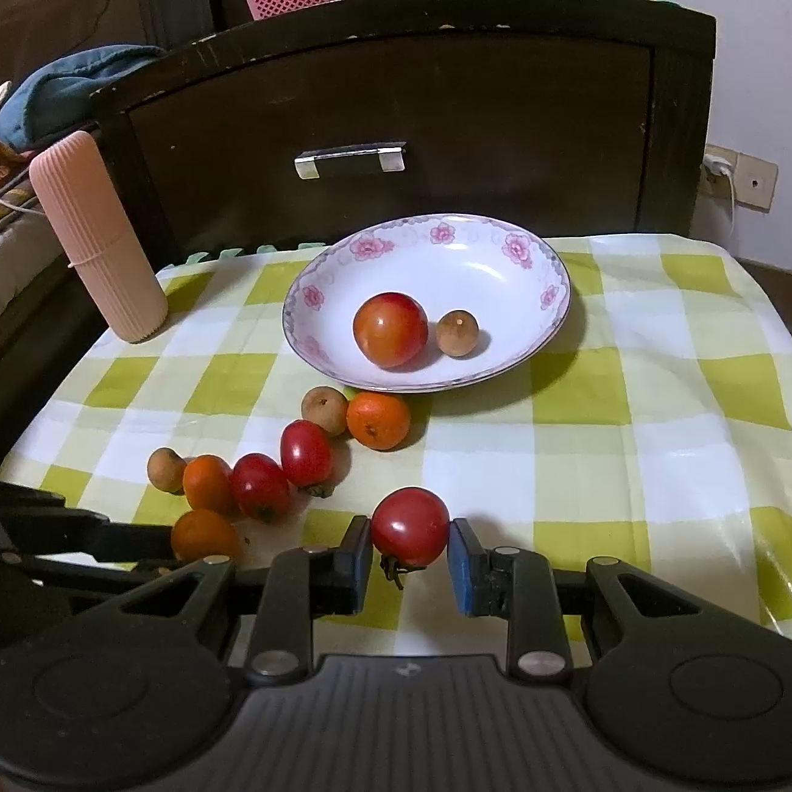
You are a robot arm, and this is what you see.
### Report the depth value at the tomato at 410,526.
About 13.9 centimetres.

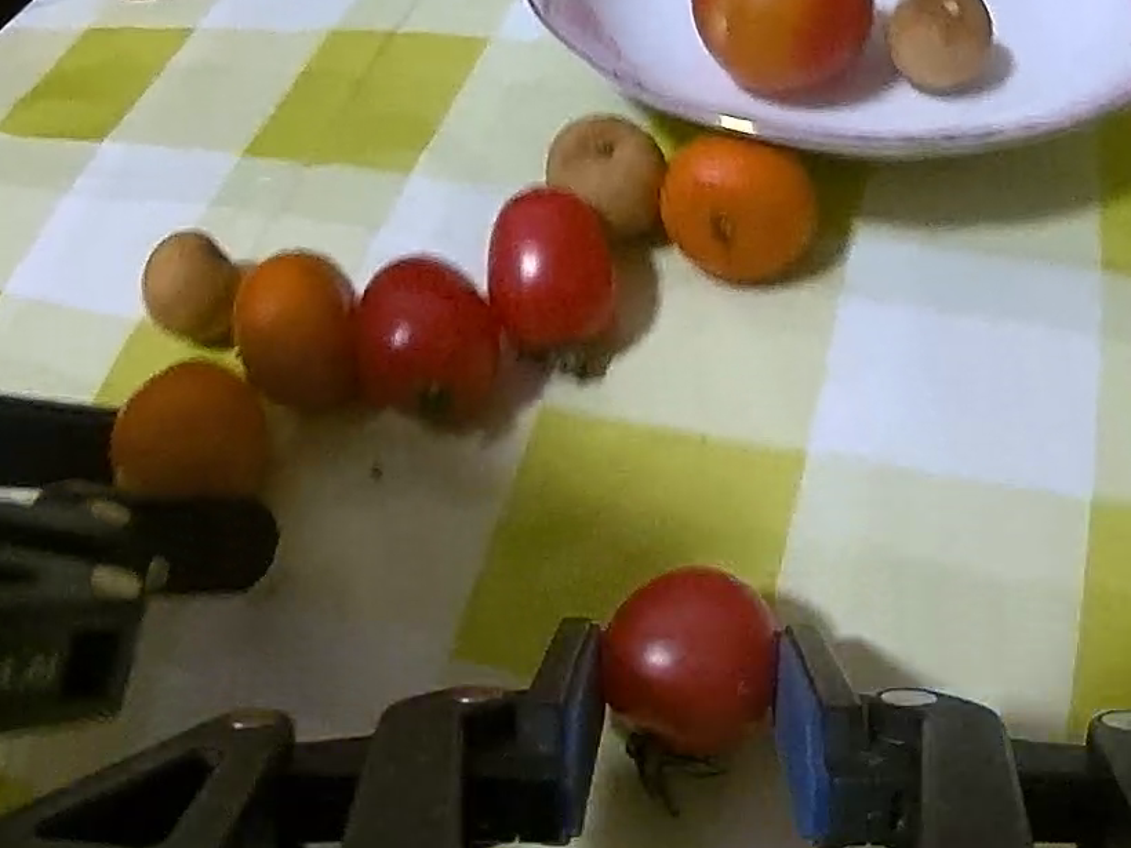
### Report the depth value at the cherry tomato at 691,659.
About 13.8 centimetres.

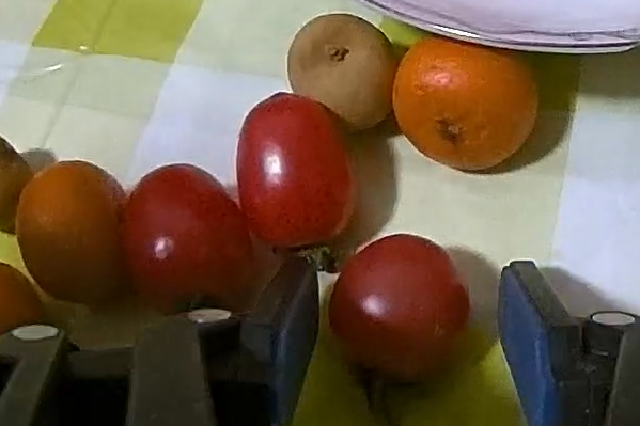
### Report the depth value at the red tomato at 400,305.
About 14.5 centimetres.

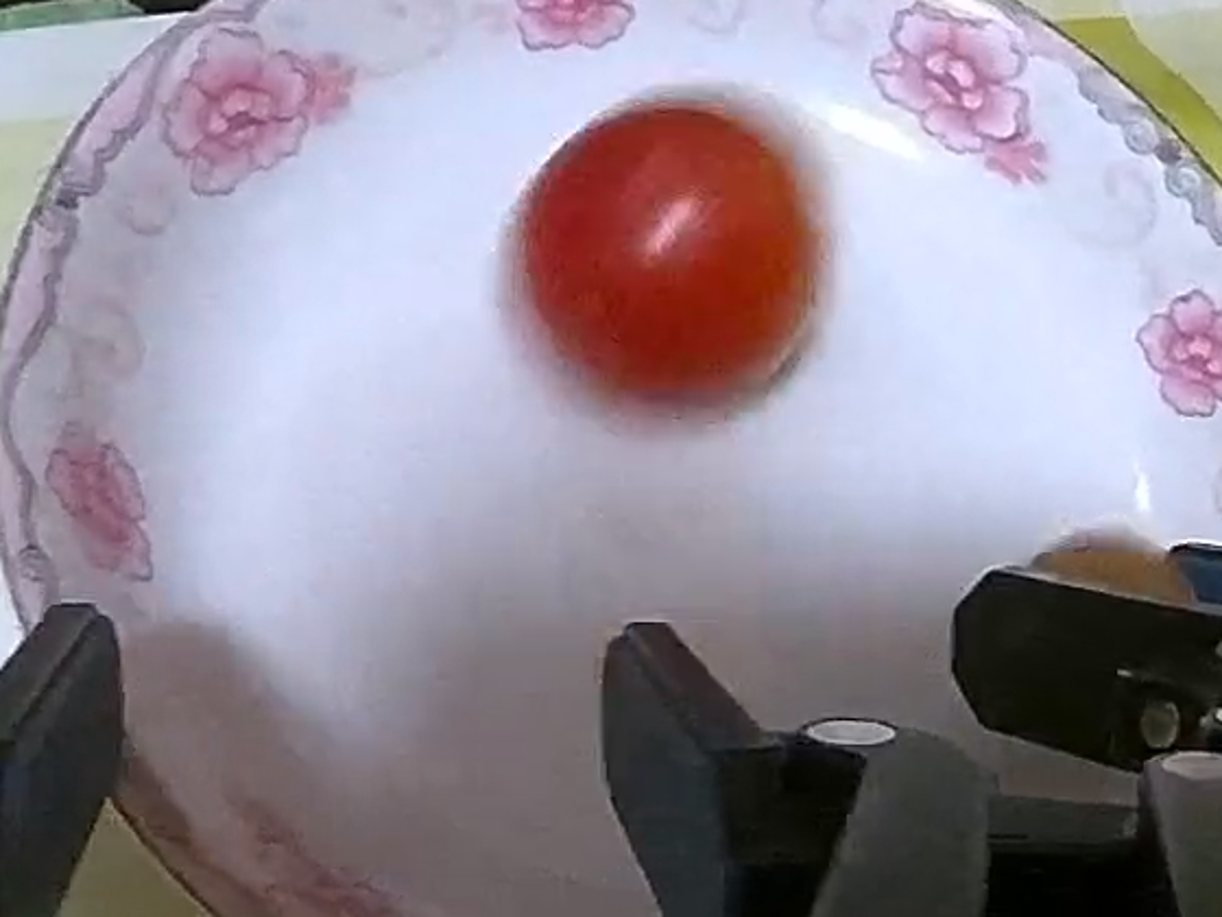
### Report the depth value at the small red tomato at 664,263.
About 22.1 centimetres.

